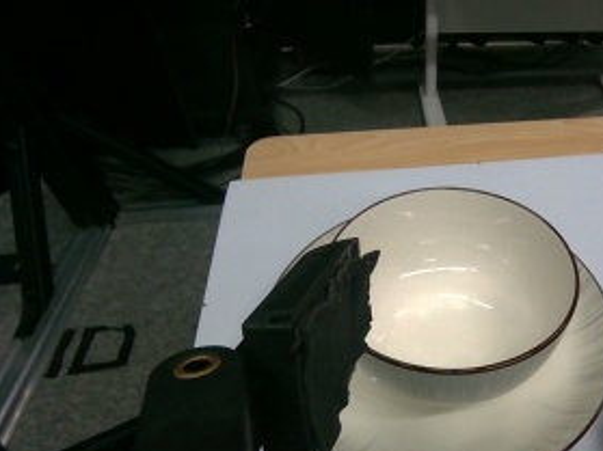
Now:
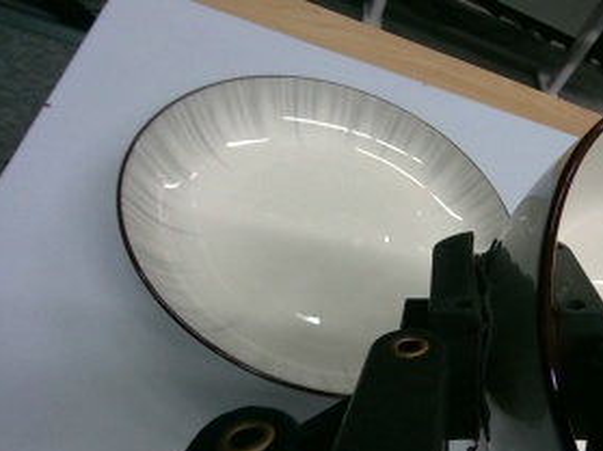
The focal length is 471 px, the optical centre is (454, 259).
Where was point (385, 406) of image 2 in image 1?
on the gripper
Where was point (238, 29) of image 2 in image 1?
[316, 183]
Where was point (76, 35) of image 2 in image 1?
[214, 208]
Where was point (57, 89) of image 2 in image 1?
[207, 289]
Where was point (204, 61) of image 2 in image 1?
[298, 222]
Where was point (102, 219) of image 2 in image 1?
hidden
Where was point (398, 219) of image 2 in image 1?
[486, 302]
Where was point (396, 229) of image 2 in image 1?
[486, 313]
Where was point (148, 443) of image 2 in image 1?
out of view
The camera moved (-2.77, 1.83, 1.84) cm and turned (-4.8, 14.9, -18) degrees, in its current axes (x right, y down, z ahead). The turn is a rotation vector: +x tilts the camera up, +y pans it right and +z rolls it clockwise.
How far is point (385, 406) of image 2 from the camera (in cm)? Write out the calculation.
Match in image 1: it moves with the camera, so can't triangulate
Depth by eye: about 6.0 cm
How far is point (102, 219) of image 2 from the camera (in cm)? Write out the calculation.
Match in image 1: hidden, so can't triangulate
Depth by eye: about 19.5 cm
